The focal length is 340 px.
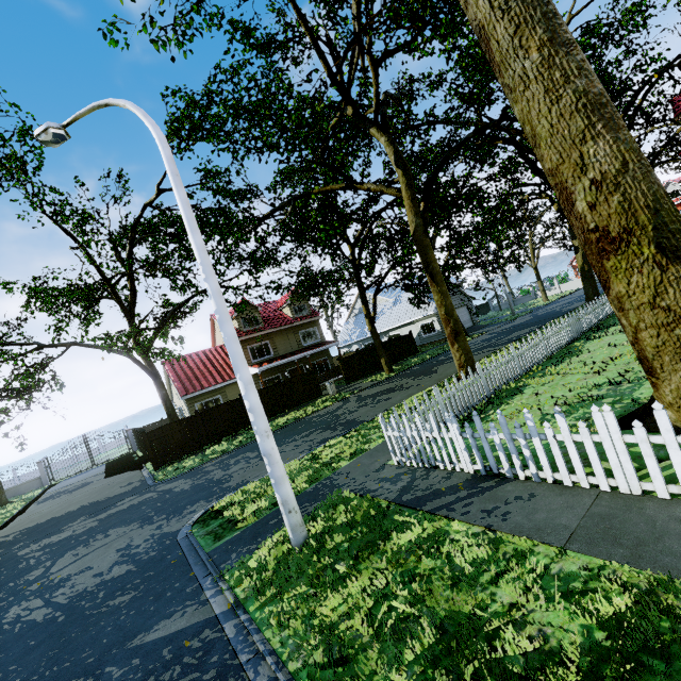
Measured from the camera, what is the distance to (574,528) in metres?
3.88

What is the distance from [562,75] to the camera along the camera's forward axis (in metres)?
4.62

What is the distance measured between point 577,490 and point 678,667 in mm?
2333

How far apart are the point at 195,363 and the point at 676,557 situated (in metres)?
29.5

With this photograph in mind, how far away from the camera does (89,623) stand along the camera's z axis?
573 cm

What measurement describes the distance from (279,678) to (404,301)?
37292 mm

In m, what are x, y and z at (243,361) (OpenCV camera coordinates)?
(-1.64, 0.35, 5.72)

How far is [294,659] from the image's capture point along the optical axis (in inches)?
141

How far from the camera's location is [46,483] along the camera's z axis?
104ft

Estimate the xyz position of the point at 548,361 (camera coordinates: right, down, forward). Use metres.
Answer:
(7.19, 0.72, 11.77)

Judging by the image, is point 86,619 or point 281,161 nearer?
point 86,619

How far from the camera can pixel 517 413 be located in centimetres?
790

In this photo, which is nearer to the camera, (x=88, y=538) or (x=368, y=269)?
(x=88, y=538)

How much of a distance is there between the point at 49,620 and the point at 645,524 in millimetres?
9573

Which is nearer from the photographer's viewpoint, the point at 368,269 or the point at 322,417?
the point at 322,417

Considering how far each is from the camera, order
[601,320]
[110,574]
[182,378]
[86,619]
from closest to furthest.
[86,619], [110,574], [601,320], [182,378]

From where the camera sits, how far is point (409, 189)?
14.0 meters

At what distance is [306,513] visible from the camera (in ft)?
22.6

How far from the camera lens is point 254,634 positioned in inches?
162

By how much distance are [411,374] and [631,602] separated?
18.6 meters

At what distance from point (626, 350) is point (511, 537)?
8.37 metres

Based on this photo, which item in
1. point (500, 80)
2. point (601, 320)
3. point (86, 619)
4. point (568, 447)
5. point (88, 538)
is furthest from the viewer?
point (601, 320)

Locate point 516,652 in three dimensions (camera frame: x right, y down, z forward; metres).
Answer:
(1.46, 2.59, 2.83)
